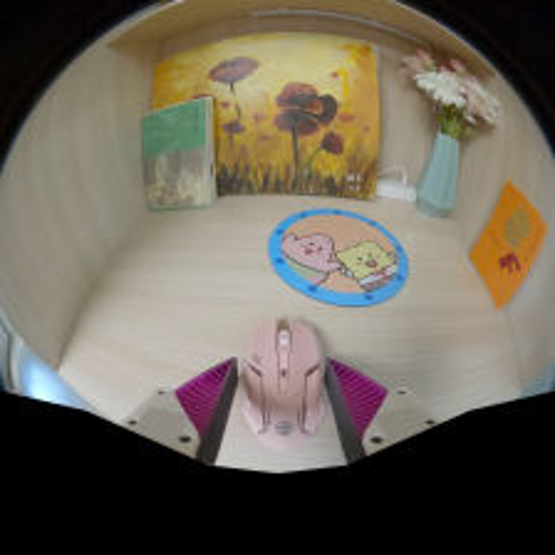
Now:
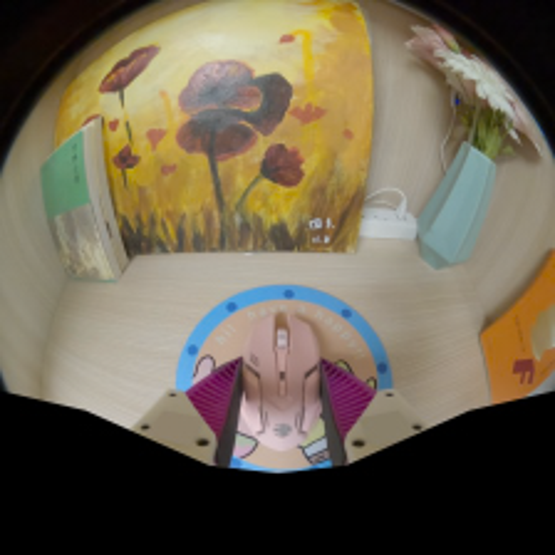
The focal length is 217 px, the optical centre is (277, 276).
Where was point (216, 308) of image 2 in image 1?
[293, 215]
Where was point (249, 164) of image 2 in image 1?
[315, 141]
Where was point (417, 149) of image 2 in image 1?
[412, 143]
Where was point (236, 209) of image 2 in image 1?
[305, 165]
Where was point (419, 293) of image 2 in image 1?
[419, 224]
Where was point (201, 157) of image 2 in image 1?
[288, 134]
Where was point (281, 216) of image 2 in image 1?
[331, 172]
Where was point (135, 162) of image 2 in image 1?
[241, 130]
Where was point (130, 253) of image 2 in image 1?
[220, 192]
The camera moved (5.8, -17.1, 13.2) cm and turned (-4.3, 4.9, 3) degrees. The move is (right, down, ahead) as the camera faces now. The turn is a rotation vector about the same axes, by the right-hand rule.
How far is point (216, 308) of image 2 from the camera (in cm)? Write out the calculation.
Match in image 1: (293, 215)
Lens distortion: small
Corrected for the turn = (293, 215) rotated by (4.3, -4.9, -3) degrees = (271, 197)
Shift in y = 197 − 308 = -111 px
Pixels from centre = 197 − 276 = -79 px
Depth = (focal length × move down − pixels from centre × move ahead) / shift = (217 × (-17.1) − (-79) × 13.2) / (-111) = (-3710.7 − (-1042.8)) / (-111) = -2667.9 / (-111) = 24.0 cm
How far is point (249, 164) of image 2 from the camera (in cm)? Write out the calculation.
Match in image 1: (315, 141)
Lens distortion: too large to triangulate
Depth ≈ 20.6 cm
